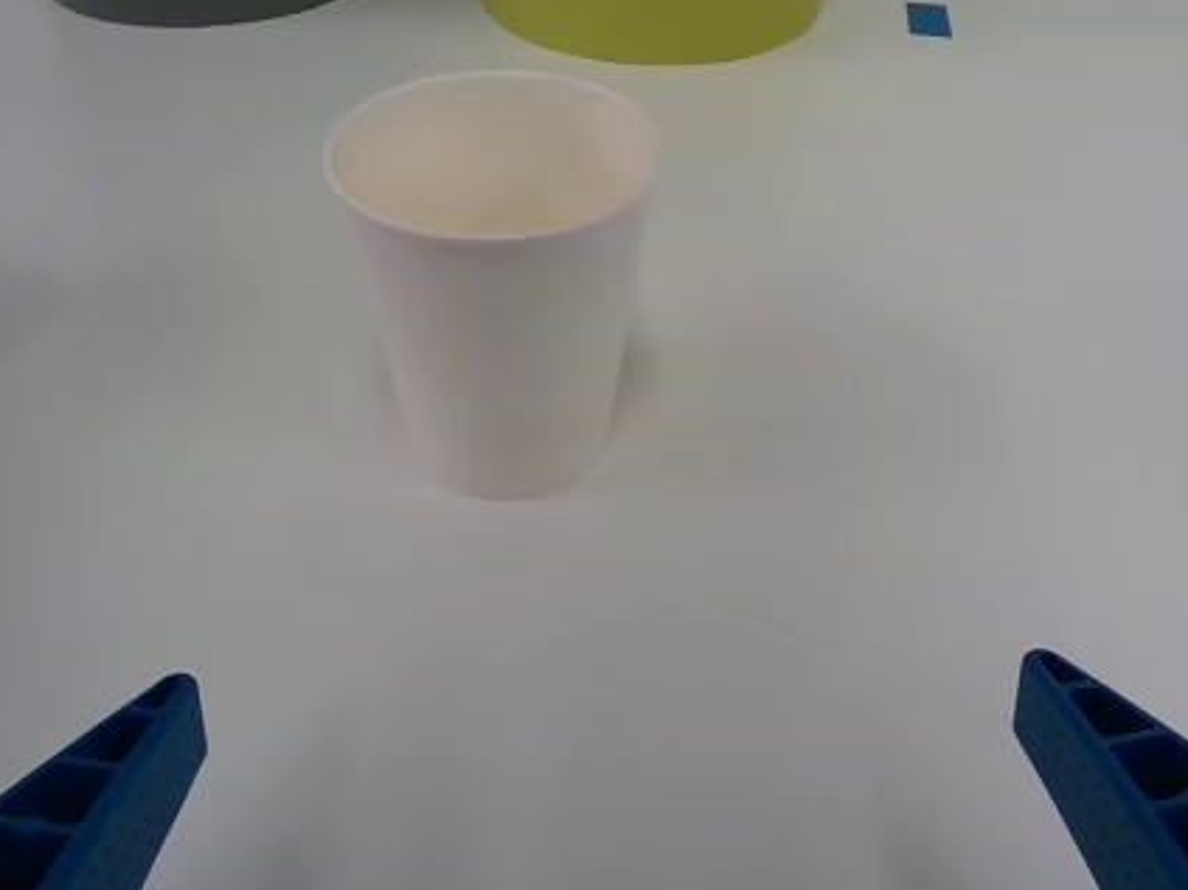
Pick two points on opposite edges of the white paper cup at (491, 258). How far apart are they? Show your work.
Real size: about 10.1 cm
Opposite edges: (491, 71), (491, 498)
Size in pixels = 498 - 71 = 427 px
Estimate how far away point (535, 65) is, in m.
0.454
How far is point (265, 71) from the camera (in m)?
0.443
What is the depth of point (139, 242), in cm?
34.7
